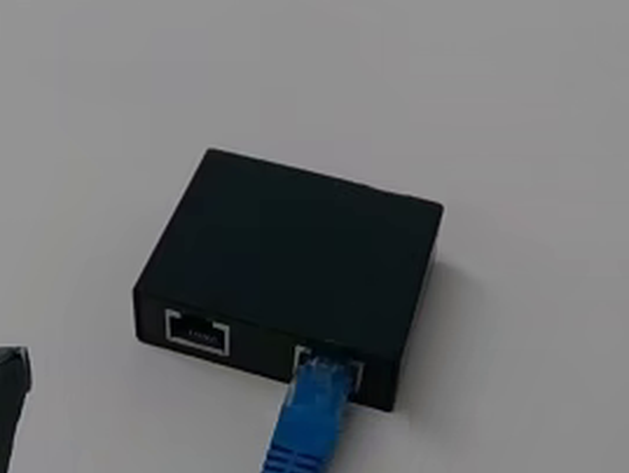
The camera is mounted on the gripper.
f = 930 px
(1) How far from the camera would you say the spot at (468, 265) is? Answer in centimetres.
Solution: 21.3 cm
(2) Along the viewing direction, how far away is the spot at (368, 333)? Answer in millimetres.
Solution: 178 mm
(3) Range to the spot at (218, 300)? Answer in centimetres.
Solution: 18.1 cm
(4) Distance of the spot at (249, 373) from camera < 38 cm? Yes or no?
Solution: Yes
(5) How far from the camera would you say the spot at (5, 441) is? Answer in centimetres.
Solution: 9.4 cm
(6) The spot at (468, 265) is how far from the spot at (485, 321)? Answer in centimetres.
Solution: 1.6 cm
